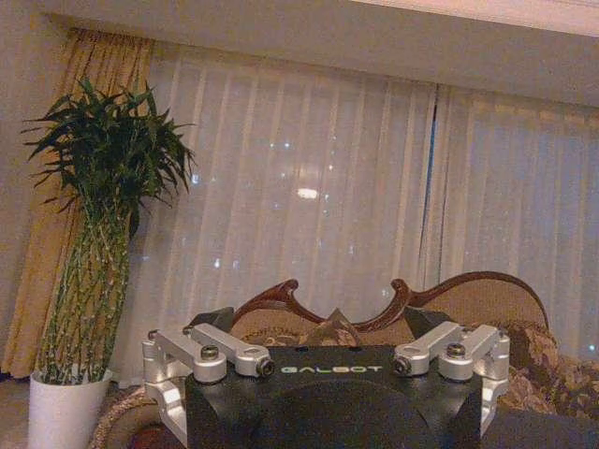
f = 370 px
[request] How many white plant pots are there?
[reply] Just one.
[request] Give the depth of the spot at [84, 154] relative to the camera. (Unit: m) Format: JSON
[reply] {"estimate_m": 1.69}
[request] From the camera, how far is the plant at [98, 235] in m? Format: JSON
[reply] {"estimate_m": 1.76}
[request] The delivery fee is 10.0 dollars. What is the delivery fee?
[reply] The delivery fee is 10.0 dollars.
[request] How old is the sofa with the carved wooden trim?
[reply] I can't tell the sofa's age from the photo.
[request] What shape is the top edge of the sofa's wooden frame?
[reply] It is curvy, with wavy lines and scrolled ends.
